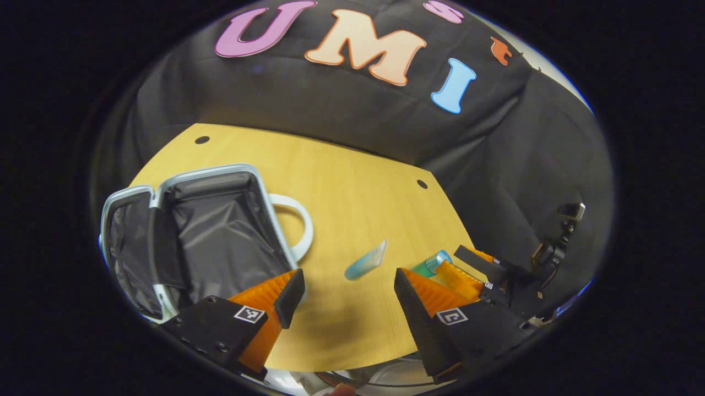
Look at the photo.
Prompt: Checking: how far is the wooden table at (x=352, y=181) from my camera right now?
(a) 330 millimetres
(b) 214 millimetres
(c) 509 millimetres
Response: (c)

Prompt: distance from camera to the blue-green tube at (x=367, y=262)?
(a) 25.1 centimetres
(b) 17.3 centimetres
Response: (a)

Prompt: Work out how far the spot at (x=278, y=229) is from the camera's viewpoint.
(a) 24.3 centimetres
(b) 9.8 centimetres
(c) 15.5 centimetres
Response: (a)

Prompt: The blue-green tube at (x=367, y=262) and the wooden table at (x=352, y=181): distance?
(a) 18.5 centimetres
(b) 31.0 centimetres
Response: (b)

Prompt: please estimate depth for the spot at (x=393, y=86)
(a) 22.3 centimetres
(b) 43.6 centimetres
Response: (b)

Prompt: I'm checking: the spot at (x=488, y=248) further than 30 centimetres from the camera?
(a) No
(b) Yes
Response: (b)

